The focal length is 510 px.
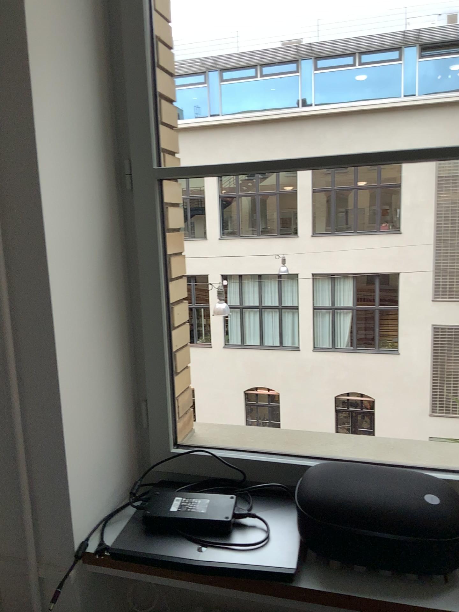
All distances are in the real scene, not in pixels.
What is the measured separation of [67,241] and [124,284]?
0.83ft

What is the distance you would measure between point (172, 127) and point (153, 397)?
2.51 ft

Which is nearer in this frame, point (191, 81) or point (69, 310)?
point (69, 310)

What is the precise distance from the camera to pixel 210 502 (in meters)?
1.14

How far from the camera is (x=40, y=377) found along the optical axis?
3.37 feet

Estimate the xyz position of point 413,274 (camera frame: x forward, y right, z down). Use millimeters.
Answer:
(2406, 877, -115)

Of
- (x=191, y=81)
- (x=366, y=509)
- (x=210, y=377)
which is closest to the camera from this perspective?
(x=366, y=509)

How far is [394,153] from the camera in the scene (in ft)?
3.55

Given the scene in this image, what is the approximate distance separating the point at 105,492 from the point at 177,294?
1.98 feet

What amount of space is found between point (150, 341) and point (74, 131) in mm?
519

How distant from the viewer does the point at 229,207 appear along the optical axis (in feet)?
14.2

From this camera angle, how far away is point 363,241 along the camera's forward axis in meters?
2.39

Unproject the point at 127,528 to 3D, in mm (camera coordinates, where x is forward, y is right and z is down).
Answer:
(1117, -224, 504)

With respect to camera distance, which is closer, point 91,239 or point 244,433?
point 91,239

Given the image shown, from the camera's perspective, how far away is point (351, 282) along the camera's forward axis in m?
2.63

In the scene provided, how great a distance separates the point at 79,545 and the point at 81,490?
0.12 meters

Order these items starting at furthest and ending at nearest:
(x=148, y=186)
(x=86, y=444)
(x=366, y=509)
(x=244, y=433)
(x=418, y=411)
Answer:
(x=418, y=411) > (x=244, y=433) > (x=148, y=186) > (x=86, y=444) > (x=366, y=509)

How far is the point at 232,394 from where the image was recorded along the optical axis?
2471 mm

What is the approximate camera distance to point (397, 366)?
8.24 feet

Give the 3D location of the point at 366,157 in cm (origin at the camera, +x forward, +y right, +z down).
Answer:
(109, 29, -30)

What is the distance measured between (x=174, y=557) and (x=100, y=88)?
1026 mm

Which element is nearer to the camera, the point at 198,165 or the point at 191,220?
the point at 198,165

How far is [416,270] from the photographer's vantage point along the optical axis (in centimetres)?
239
